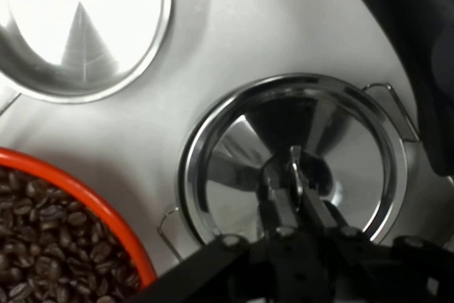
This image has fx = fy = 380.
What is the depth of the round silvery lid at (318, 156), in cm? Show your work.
Physical size ≈ 10.7 cm
Endpoints: (181, 159), (405, 155)
Size in the image = √((405 − 181)² + (159 − 155)²) = 224 px
Distance = focal length × physical size ÷ size in the image = 380 × 10.7 ÷ 224 = 18.2 cm
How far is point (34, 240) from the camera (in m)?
0.198
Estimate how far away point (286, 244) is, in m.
0.121
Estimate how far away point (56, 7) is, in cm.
18.9
